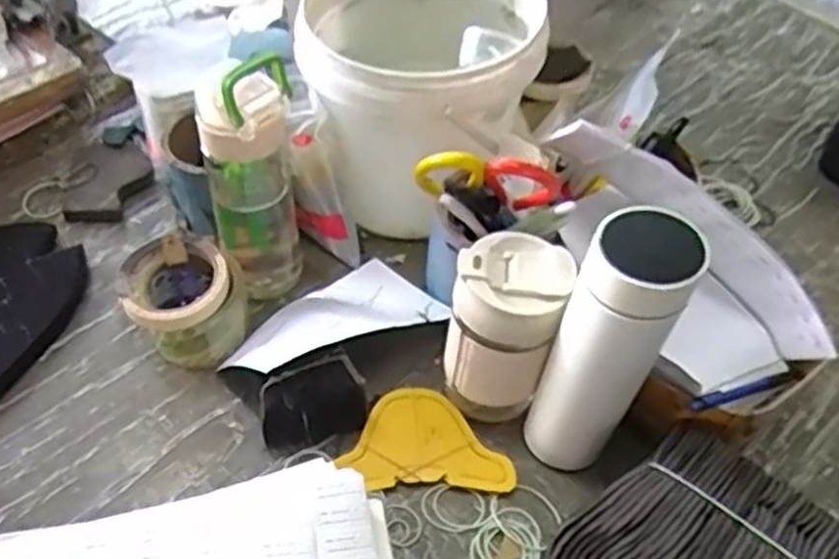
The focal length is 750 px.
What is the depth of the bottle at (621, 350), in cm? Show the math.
Opposite edges: (674, 212), (538, 460)
True size ≈ 19.7 cm
Size in the image = √((674 - 538)² + (460 - 212)²) = 283 px
Depth = focal length · true size / size in the image = 750 · 19.7 / 283 = 52.2 cm
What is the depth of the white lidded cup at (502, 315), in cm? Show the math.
Opposite edges: (532, 235), (467, 417)
True size ≈ 15.1 cm
Size in the image = √((532 - 467)² + (417 - 235)²) = 193 px
Depth = focal length · true size / size in the image = 750 · 15.1 / 193 = 58.7 cm
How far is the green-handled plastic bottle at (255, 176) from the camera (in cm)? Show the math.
Opposite edges: (239, 61), (255, 300)
True size ≈ 20.3 cm
Size in the image = √((255 - 239)² + (300 - 61)²) = 240 px
Depth = focal length · true size / size in the image = 750 · 20.3 / 240 = 63.4 cm
